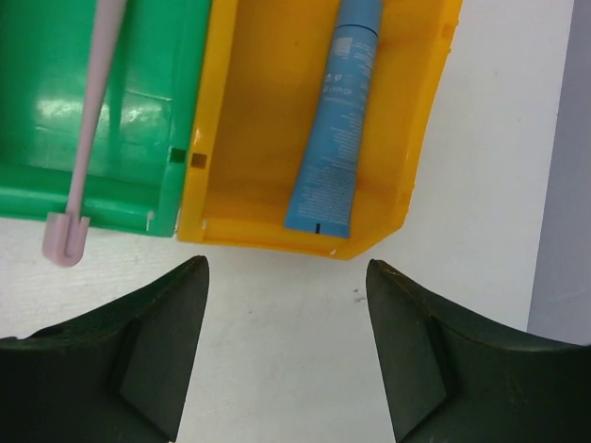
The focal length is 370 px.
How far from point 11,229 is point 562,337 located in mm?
477

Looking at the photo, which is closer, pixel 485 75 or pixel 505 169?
pixel 485 75

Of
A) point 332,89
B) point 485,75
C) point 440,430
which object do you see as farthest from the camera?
point 485,75

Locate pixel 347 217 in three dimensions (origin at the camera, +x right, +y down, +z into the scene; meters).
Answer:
(0.033, -0.003, 0.237)

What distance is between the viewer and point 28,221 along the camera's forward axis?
0.763 feet

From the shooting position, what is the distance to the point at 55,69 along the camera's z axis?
21.1 cm

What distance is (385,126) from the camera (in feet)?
0.70

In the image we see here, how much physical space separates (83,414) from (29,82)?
218 mm

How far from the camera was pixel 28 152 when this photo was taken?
217 mm

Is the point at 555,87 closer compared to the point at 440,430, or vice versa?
the point at 440,430

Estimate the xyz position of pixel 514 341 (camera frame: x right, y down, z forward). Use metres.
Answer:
(0.039, 0.021, 0.065)

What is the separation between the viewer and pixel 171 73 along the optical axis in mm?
226

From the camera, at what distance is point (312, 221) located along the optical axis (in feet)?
0.76

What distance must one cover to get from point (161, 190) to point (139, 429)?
0.11m

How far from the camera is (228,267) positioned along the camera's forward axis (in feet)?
0.90

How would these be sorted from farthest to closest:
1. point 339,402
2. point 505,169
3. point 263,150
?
point 339,402
point 505,169
point 263,150

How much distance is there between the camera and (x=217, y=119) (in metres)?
0.17

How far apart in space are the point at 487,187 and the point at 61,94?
32.0 cm

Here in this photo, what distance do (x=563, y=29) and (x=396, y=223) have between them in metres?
0.23

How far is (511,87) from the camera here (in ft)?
0.96

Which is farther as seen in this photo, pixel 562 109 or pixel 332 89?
pixel 562 109

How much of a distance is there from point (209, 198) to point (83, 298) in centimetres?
11.4

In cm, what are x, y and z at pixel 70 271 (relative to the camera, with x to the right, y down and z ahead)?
(-15.1, 3.4, 24.7)
